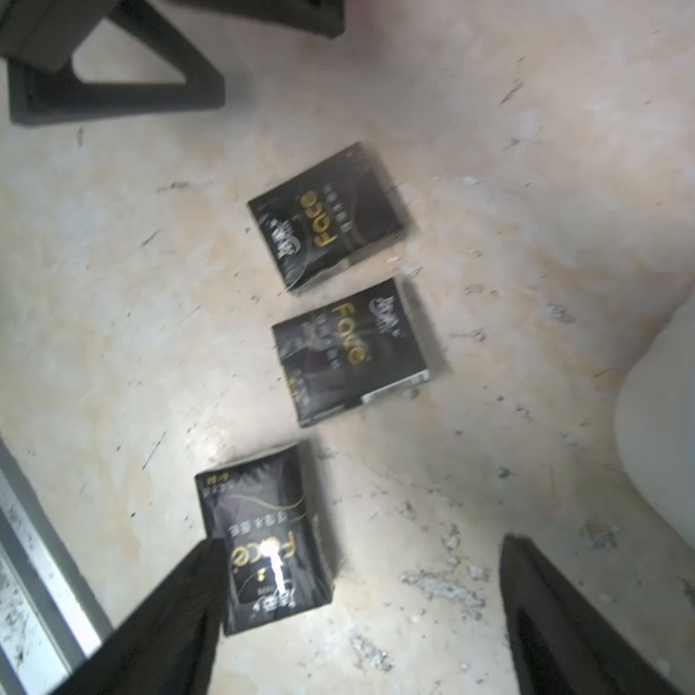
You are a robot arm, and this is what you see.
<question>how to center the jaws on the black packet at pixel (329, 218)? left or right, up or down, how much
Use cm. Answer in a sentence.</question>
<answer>You'd go 1.0 centimeters to the left and 5.5 centimeters up.</answer>
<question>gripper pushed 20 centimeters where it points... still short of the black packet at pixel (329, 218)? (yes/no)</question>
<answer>no</answer>
